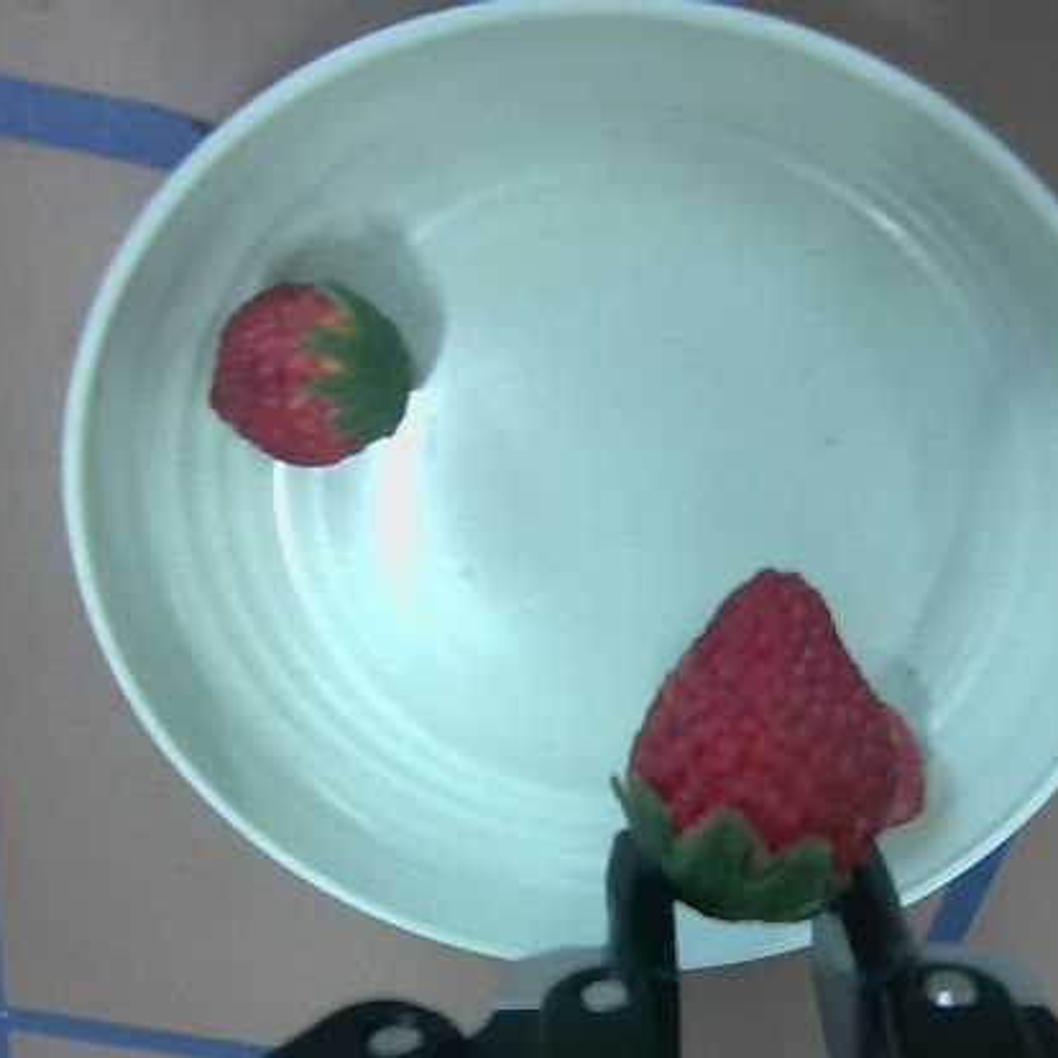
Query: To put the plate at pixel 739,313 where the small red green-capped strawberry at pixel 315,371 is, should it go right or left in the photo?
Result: left
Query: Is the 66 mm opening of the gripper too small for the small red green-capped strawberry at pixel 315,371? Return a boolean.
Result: False
